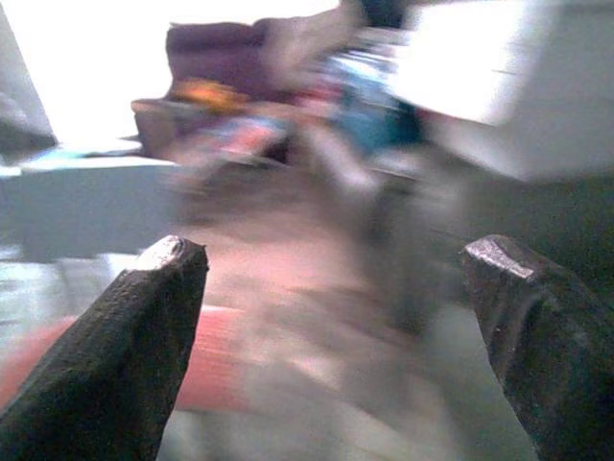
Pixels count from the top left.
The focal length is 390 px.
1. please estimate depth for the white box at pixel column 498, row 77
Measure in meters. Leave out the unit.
0.606
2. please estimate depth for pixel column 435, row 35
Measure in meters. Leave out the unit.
0.808
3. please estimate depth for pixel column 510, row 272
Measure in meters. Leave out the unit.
0.080
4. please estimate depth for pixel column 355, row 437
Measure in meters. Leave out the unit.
0.945
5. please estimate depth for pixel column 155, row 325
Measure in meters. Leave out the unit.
0.070
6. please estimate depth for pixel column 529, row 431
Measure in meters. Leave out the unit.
0.076
